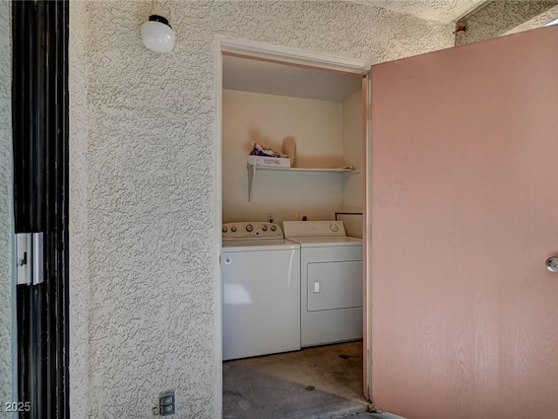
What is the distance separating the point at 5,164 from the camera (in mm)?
740

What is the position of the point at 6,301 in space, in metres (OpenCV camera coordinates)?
(-0.71, 0.24, 0.75)

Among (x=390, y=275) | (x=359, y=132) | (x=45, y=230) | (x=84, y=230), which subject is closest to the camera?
(x=45, y=230)

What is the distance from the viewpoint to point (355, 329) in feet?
8.87

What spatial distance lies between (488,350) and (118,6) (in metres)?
2.54

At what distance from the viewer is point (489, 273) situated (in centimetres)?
141

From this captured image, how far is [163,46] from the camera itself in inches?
52.9

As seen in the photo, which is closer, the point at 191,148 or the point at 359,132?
the point at 191,148

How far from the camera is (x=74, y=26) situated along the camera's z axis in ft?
3.86

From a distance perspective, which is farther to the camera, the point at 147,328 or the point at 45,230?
the point at 147,328

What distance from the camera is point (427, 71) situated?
1569mm

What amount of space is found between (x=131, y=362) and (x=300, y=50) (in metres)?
1.90

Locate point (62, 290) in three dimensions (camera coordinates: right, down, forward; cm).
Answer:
(-73, 27, 97)

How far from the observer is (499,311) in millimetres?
1386

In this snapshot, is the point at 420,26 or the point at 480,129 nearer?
the point at 480,129

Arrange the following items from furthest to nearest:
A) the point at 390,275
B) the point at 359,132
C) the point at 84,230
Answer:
the point at 359,132 > the point at 390,275 > the point at 84,230

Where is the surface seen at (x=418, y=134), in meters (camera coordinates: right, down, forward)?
(0.82, -0.44, 1.59)

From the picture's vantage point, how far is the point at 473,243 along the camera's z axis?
1447mm

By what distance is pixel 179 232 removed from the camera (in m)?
1.45

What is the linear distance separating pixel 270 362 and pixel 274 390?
394mm

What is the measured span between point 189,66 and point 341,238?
7.28 ft

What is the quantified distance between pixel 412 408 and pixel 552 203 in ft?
4.46

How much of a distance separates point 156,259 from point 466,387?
179cm
